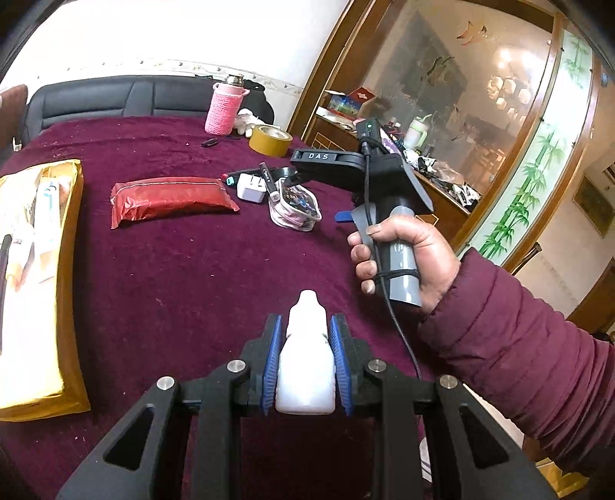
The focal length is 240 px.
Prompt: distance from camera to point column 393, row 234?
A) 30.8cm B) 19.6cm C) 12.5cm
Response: B

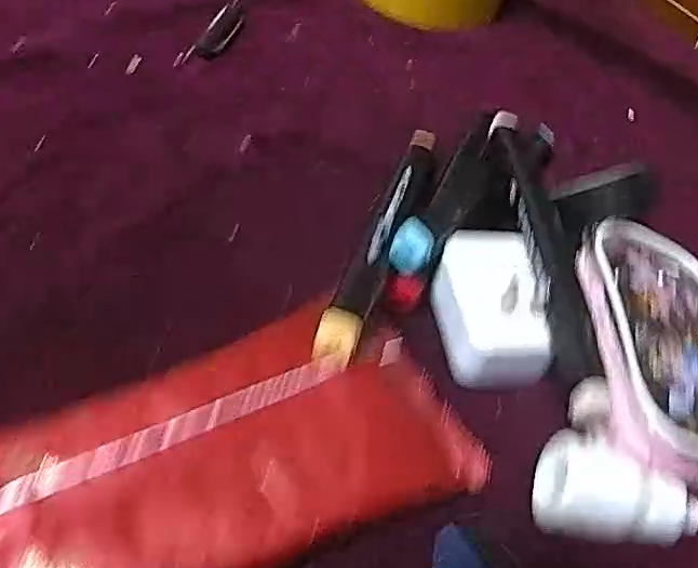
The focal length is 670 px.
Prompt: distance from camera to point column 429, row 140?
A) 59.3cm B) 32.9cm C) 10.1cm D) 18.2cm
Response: B

